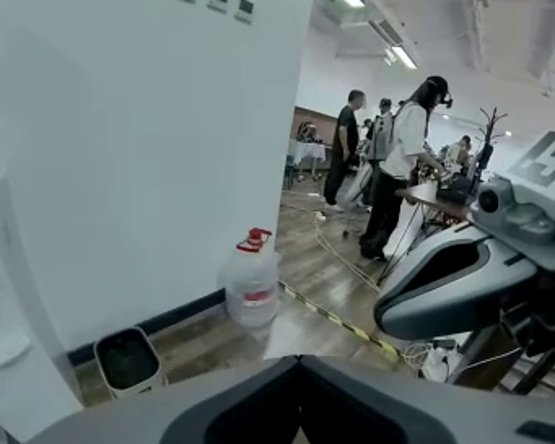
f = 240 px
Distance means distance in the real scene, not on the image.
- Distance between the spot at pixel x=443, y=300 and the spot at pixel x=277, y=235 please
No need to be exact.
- 2.3 meters
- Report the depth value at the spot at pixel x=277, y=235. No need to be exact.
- 2.5 meters
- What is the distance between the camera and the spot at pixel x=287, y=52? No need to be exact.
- 1.1 meters
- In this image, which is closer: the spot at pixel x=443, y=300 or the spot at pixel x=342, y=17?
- the spot at pixel x=443, y=300
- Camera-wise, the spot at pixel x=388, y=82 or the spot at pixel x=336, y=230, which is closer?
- the spot at pixel x=336, y=230
